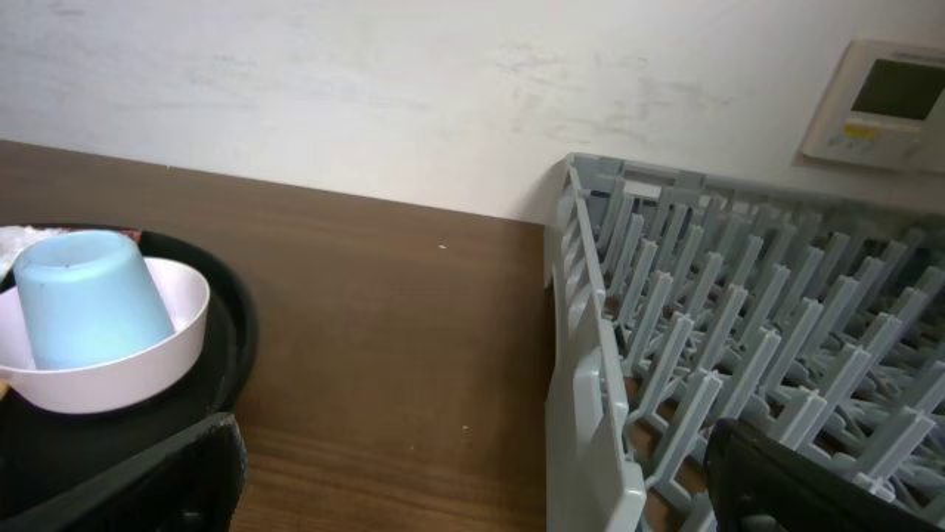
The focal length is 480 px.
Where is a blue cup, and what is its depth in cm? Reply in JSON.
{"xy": [96, 318], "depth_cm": 26.1}
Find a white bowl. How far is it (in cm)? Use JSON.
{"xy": [96, 389], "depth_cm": 26.3}
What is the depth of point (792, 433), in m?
0.252
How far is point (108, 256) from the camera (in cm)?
26.6
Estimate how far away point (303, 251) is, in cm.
48.7
